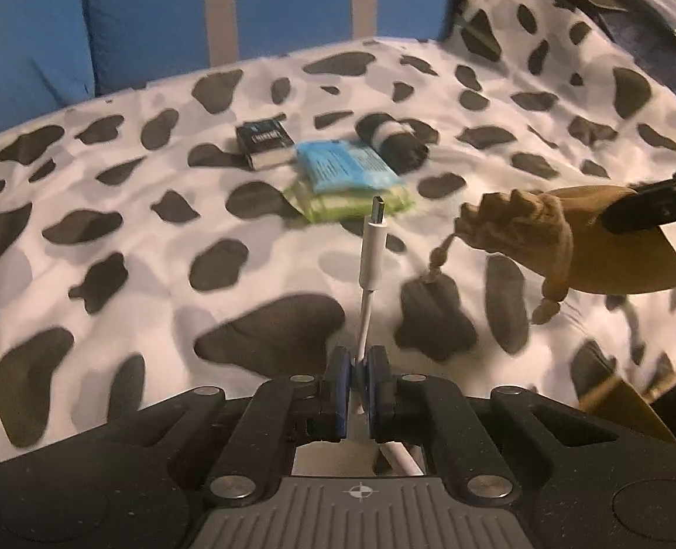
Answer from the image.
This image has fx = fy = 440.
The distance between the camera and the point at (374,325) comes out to 0.314 m.
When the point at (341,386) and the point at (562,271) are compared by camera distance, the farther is the point at (562,271).
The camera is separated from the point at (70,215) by 0.372 m.
